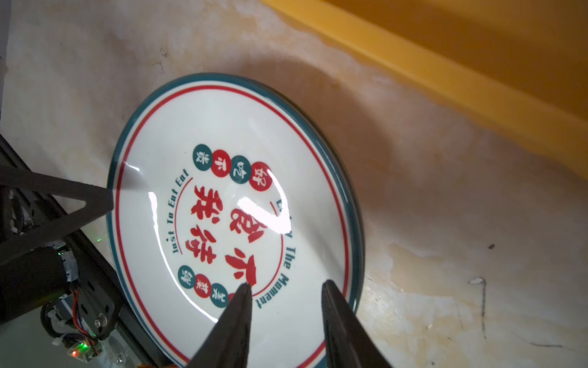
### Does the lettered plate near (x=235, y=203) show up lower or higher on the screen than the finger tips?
Higher.

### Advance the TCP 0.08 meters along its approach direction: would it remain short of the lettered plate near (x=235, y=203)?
Nope.

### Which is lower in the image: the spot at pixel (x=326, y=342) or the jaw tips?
The spot at pixel (x=326, y=342).

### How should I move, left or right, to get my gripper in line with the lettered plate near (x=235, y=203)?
Left.

